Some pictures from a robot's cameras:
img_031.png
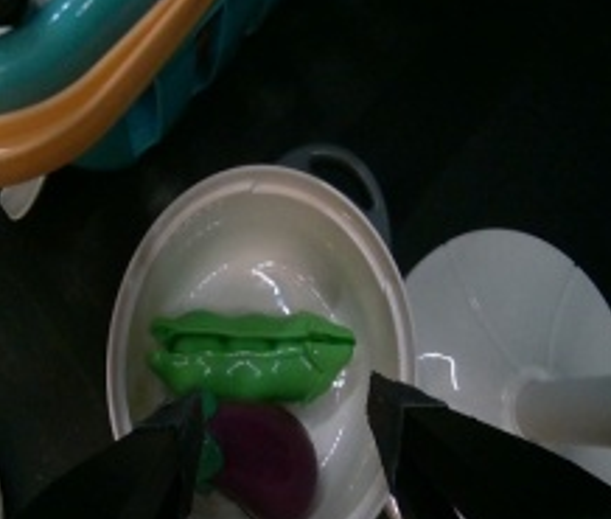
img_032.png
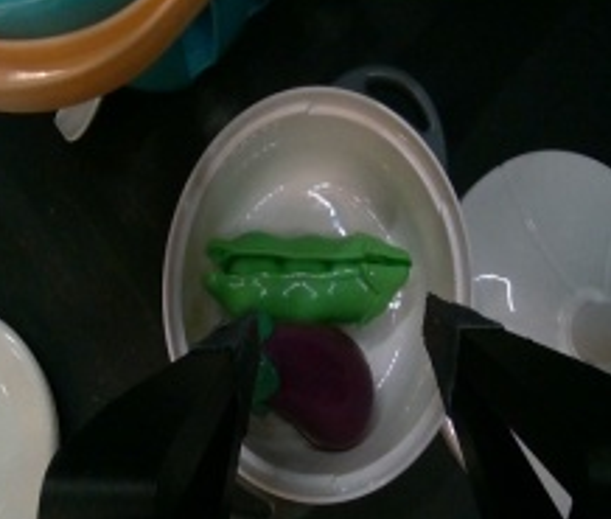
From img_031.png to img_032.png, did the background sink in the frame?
no
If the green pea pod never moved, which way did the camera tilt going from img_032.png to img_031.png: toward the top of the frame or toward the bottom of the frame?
toward the top of the frame
